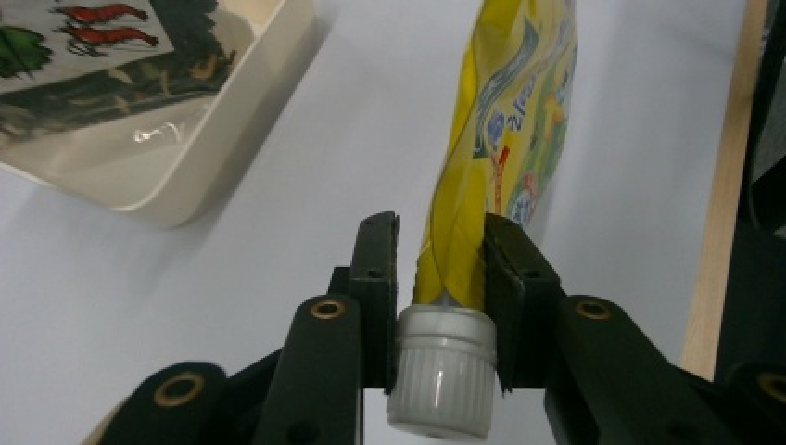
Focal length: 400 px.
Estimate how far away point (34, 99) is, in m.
0.221
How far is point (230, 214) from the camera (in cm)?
27.0
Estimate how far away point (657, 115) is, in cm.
27.4
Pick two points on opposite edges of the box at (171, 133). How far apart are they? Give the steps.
Actual span ≈ 20.9 cm
Edge pixels: (79, 196), (315, 36)
Span in pixels = √((315 − 79)² + (196 − 36)²) = 285 px
